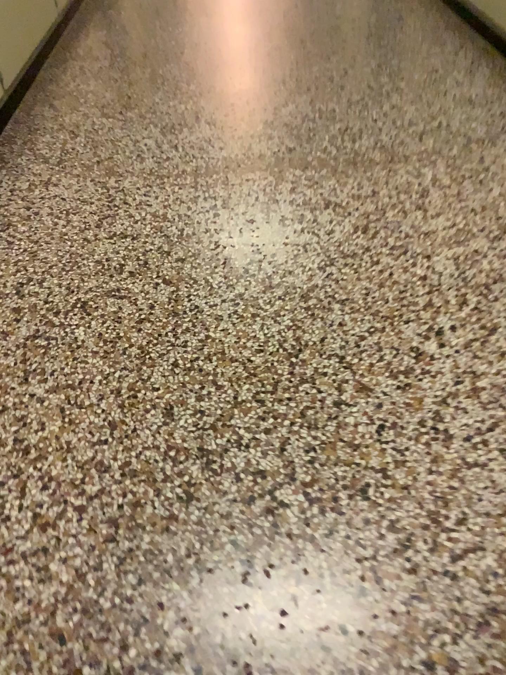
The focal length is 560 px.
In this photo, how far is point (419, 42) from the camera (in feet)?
11.4

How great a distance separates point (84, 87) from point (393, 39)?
1943 millimetres

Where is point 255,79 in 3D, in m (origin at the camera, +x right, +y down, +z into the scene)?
(0.02, -1.44, 3.20)

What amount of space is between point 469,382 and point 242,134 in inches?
67.3

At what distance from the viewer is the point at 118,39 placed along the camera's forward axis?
12.4 ft

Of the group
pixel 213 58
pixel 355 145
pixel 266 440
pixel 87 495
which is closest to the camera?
pixel 87 495

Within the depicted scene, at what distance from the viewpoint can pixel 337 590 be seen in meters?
1.12

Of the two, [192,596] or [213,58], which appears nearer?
[192,596]

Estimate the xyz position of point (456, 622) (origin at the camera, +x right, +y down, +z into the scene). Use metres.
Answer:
(0.39, 0.56, 1.08)

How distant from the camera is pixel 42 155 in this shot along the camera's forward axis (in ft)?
8.42

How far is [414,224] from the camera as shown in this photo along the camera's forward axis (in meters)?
2.05

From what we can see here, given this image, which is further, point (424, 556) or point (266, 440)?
point (266, 440)

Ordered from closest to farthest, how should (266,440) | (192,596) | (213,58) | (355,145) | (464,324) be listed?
1. (192,596)
2. (266,440)
3. (464,324)
4. (355,145)
5. (213,58)

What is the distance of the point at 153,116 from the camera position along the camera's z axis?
2859 millimetres

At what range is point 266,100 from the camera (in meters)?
2.97

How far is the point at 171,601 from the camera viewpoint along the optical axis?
112 centimetres

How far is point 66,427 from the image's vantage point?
143 centimetres

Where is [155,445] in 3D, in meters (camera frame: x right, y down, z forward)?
(-0.24, 0.29, 1.39)

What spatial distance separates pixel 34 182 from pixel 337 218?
1301mm

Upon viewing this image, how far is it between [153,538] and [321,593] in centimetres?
38

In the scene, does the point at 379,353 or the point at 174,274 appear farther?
the point at 174,274

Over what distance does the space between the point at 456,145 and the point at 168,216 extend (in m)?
1.34

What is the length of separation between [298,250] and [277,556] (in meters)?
1.10
